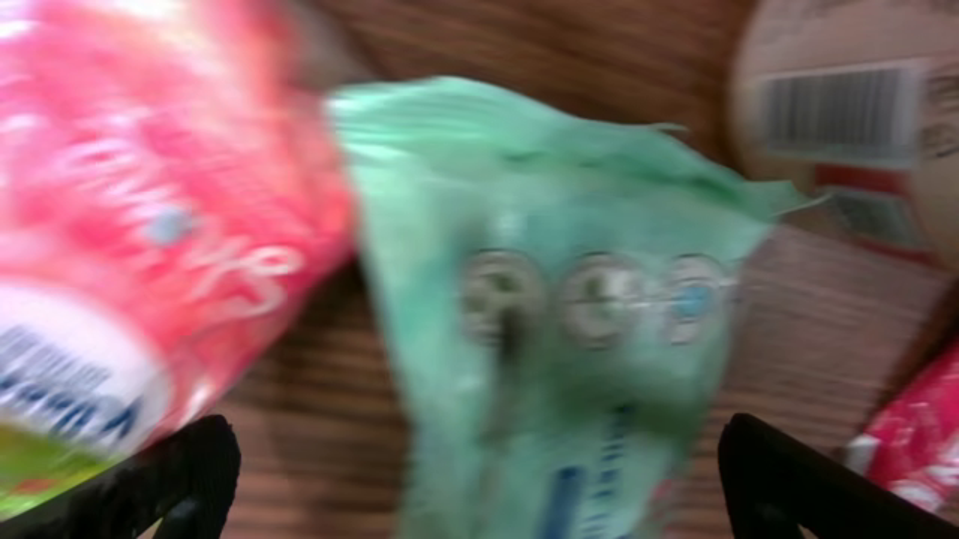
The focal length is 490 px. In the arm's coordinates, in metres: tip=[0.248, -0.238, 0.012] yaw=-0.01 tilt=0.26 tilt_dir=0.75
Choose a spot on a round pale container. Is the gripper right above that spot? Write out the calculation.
Round pale container: pixel (847, 120)
Spot straight below the gripper: (459, 384)
Error right in the picture ≈ 0.056 m
Error up in the picture ≈ 0.062 m
Picture right, in the arm's axes = (cos(yaw), sin(yaw)) = (cos(-0.01), sin(-0.01)) = (1.000, -0.010)
Picture up, in the arm's axes = (-sin(yaw), cos(yaw)) = (0.010, 1.000)
Move = error right × picture right + error up × picture up = 0.056 × (1.000, -0.010) + 0.062 × (0.010, 1.000) = (0.057, 0.061) m
Goal = tip + move = (0.248, -0.238) + (0.057, 0.061) = (0.305, -0.177) m
Distance to move = √(0.057² + 0.061²) = 0.083 m
Lined up (within 0.02 m)? 0.083 ≥ 0.02, so no
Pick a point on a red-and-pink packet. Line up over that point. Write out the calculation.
Red-and-pink packet: pixel (135, 255)
Spot straight below the gripper: (459, 384)
Error right in the picture ≈ -0.049 m
Error up in the picture ≈ 0.043 m
Picture right, in the arm's axes = (cos(yaw), sin(yaw)) = (cos(-0.01), sin(-0.01)) = (1.000, -0.010)
Picture up, in the arm's axes = (-sin(yaw), cos(yaw)) = (0.010, 1.000)
Move = error right × picture right + error up × picture up = -0.049 × (1.000, -0.010) + 0.043 × (0.010, 1.000) = (-0.049, 0.043) m
Goal = tip + move = (0.248, -0.238) + (-0.049, 0.043) = (0.199, -0.195) m
Distance to move = √((-0.049)² + 0.043²) = 0.065 m
Lined up before moving (within 0.02 m)? 0.065 ≥ 0.02, so no
